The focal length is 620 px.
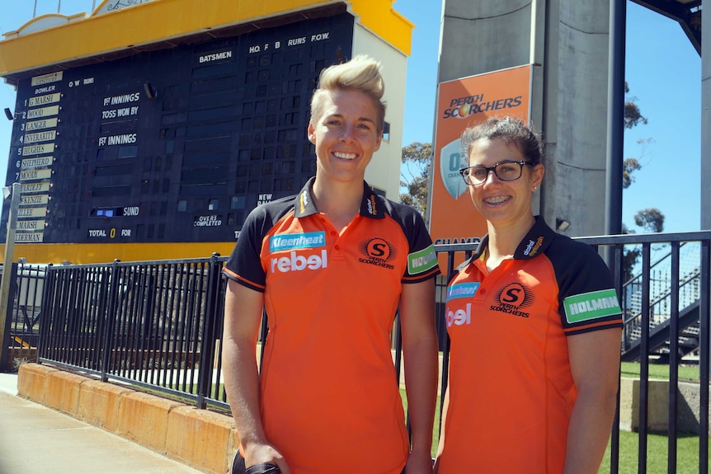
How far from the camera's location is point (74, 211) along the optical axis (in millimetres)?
20000

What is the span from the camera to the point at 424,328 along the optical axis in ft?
6.68

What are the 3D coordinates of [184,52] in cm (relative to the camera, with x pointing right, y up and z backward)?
(-523, 565, -1909)

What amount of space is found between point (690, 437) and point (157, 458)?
188 inches

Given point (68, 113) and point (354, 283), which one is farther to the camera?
point (68, 113)

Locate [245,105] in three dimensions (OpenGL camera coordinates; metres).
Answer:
(-2.97, 3.56, -16.83)

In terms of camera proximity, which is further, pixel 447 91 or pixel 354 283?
pixel 447 91

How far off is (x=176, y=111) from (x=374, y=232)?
57.2 feet

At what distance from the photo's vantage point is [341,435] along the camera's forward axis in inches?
71.5

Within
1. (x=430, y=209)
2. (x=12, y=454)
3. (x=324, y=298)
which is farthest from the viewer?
(x=430, y=209)

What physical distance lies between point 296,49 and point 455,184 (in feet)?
19.1

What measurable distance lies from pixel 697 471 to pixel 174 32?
18.2 metres

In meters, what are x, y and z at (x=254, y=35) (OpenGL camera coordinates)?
(-2.86, 5.70, -17.69)

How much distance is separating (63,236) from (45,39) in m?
8.17

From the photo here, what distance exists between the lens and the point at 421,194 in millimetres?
34156

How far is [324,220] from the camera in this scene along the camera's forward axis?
200 centimetres

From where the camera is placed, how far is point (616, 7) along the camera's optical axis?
6.89m

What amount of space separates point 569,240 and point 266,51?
16404 mm

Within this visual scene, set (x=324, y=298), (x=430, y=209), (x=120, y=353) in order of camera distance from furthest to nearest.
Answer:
1. (x=430, y=209)
2. (x=120, y=353)
3. (x=324, y=298)

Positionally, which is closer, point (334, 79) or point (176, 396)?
point (334, 79)

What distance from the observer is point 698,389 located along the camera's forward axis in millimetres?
6020

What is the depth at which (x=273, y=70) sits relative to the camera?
1670 centimetres

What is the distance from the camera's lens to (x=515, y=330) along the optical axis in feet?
5.74
